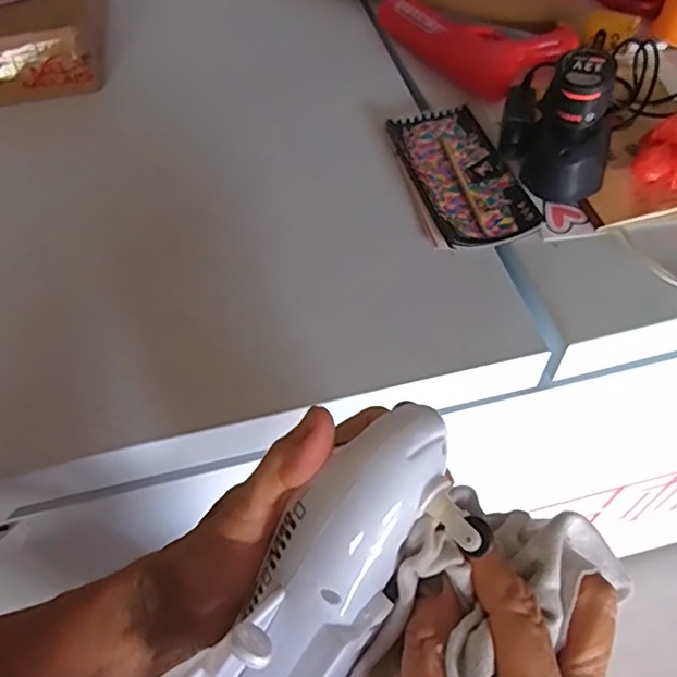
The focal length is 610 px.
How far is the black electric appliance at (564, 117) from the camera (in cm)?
52.8
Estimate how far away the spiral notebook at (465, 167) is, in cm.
56.1
